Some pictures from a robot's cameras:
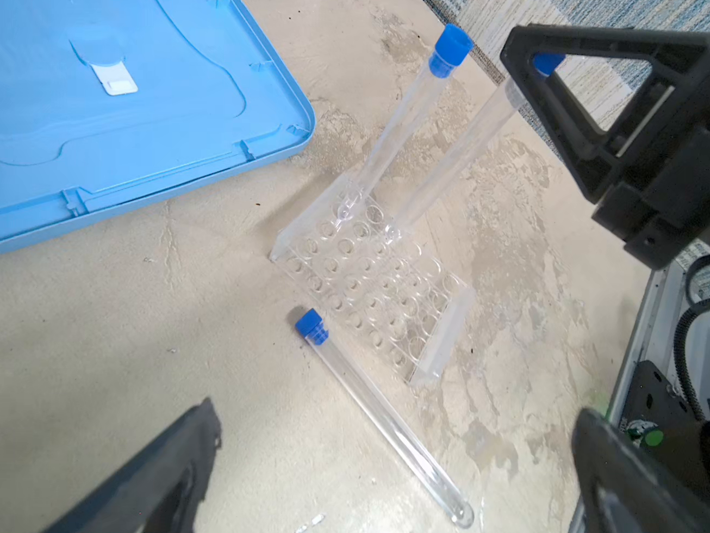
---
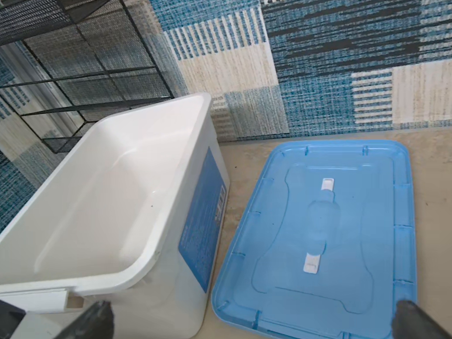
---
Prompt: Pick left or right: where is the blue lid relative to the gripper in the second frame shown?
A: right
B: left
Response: A

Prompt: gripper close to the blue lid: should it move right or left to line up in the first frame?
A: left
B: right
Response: A

